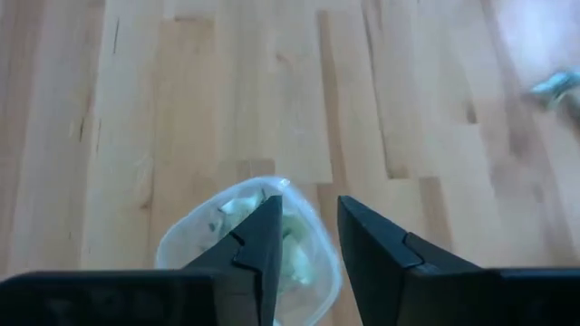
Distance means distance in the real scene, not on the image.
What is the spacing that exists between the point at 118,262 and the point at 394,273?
0.194 meters

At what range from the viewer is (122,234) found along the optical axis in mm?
200

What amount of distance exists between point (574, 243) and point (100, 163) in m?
0.364

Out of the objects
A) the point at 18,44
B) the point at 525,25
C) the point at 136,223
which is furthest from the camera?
the point at 525,25

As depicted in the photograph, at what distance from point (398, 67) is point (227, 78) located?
0.146 meters

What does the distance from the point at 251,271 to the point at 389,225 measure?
44mm

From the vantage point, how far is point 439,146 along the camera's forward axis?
239 millimetres

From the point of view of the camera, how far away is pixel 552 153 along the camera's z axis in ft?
0.811

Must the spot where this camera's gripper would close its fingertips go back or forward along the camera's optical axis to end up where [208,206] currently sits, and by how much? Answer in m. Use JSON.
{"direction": "forward", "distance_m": 0.084}

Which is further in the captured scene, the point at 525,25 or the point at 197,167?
the point at 525,25

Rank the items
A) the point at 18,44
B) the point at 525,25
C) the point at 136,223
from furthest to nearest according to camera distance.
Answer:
the point at 525,25
the point at 18,44
the point at 136,223

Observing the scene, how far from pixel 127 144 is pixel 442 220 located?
243 millimetres

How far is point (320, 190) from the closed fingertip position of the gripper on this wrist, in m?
0.113

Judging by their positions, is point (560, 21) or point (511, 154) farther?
point (560, 21)

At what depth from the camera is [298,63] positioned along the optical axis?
245mm

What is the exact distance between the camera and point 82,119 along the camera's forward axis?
0.711ft

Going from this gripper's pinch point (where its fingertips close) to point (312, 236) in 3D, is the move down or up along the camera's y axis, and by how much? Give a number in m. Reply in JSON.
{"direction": "down", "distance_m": 0.026}

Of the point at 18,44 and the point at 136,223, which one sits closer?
the point at 136,223

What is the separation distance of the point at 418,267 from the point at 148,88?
0.229m

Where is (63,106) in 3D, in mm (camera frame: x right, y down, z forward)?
(-167, -41, 218)

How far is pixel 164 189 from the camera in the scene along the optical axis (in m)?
0.210

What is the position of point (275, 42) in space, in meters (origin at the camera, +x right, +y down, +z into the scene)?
(-0.010, -0.101, 0.248)

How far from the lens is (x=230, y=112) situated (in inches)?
9.03

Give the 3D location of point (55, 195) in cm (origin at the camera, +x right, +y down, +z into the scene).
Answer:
(-16.1, 2.3, 20.2)

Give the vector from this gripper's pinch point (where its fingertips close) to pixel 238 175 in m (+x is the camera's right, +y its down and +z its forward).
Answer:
(-0.047, -0.009, 0.109)

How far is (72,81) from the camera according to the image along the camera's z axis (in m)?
0.223

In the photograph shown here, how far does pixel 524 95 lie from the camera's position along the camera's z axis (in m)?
0.259
